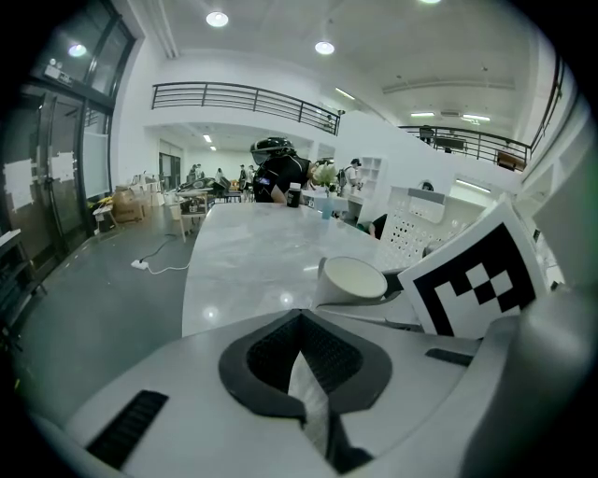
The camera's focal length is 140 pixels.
<question>The spot at pixel (377,181) farther than the spot at pixel (233,332) by? In feet, please. Use a full sentence.</question>
<answer>The depth gap between the spot at pixel (233,332) and the farther spot at pixel (377,181) is 10.2 ft.</answer>
<question>The spot at pixel (379,212) farther than the spot at pixel (179,243) by? In feet, please. Use a full sentence.</question>
<answer>The depth gap between the spot at pixel (179,243) and the farther spot at pixel (379,212) is 5.6 ft.</answer>
<question>Check whether the distance from the camera to the spot at pixel (372,157) exceeds 5 ft. Return a boolean.</question>
<answer>true</answer>
<question>Now find how far the spot at pixel (372,157) is from the spot at pixel (179,243). In feet, please. Use a full sentence.</question>
<answer>The spot at pixel (179,243) and the spot at pixel (372,157) sit about 14.9 ft from each other.</answer>
<question>Are the camera and the spot at pixel (263,120) separated by more than 5 ft? Return a boolean.</question>
<answer>true</answer>
<question>Report the depth value at the spot at pixel (256,119). In feet, please. Use a full sentence.</question>
<answer>The depth of the spot at pixel (256,119) is 10.7 ft.</answer>
<question>Estimate the real-world distance between the spot at pixel (256,119) and the spot at pixel (377,181). In feet, please. Use a full sentence.</question>
<answer>The distance of the spot at pixel (256,119) from the spot at pixel (377,181) is about 12.5 ft.</answer>
